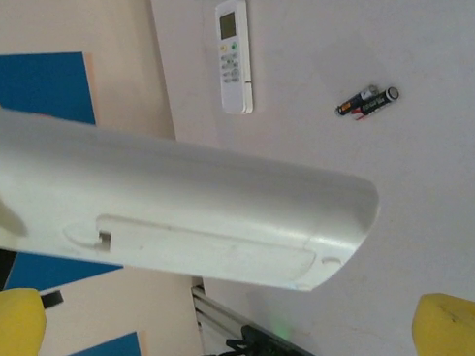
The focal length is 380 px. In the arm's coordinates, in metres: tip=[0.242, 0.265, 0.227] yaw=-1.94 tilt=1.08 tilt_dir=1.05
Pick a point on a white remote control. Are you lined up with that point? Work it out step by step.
White remote control: pixel (231, 13)
Spot straight below the gripper: (320, 277)
Gap right in the picture ≈ -0.355 m
Gap up in the picture ≈ 0.094 m
Picture right, in the arm's axes = (cos(yaw), sin(yaw)) = (cos(-1.94), sin(-1.94)) = (-0.361, -0.933)
Picture up, in the arm's axes = (-sin(yaw), cos(yaw)) = (0.933, -0.361)
Move = gap right × picture right + gap up × picture up = -0.355 × (-0.361, -0.933) + 0.094 × (0.933, -0.361) = (0.216, 0.297) m
Target = tip + move = (0.242, 0.265) + (0.216, 0.297) = (0.458, 0.562) m
Length of the move = √(0.216² + 0.297²) = 0.367 m
Lined up (within 0.02 m)? 0.367 ≥ 0.02, so no
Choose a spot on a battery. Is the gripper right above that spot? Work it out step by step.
Battery: pixel (356, 101)
Spot straight below the gripper: (320, 277)
Gap right in the picture ≈ -0.157 m (as if seen from straight overhead; perspective puts the point's pixel right of the landing spot)
Gap up in the picture ≈ 0.016 m
Picture right, in the arm's axes = (cos(yaw), sin(yaw)) = (cos(-1.94), sin(-1.94)) = (-0.361, -0.933)
Picture up, in the arm's axes = (-sin(yaw), cos(yaw)) = (0.933, -0.361)
Move = gap right × picture right + gap up × picture up = -0.157 × (-0.361, -0.933) + 0.016 × (0.933, -0.361) = (0.072, 0.141) m
Target = tip + move = (0.242, 0.265) + (0.072, 0.141) = (0.314, 0.406) m
Length of the move = √(0.072² + 0.141²) = 0.158 m
Lined up (within 0.02 m)? 0.158 ≥ 0.02, so no
